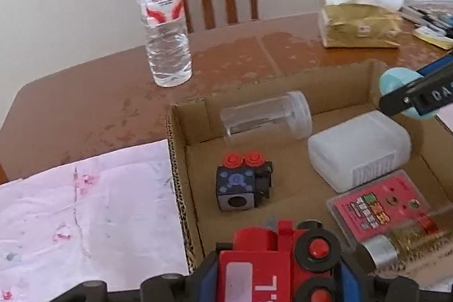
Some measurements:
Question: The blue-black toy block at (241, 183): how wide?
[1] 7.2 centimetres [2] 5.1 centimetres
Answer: 2

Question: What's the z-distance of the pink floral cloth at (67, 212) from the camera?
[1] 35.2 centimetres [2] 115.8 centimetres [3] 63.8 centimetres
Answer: 1

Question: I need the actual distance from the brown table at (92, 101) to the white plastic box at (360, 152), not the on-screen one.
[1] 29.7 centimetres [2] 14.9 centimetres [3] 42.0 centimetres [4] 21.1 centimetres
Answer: 3

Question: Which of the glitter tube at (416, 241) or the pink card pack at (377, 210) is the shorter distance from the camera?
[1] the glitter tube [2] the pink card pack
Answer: 1

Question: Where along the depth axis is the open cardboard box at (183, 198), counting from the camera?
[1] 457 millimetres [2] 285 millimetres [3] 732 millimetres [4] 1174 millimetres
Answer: 2

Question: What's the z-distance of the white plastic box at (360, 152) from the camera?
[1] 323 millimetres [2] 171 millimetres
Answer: 1

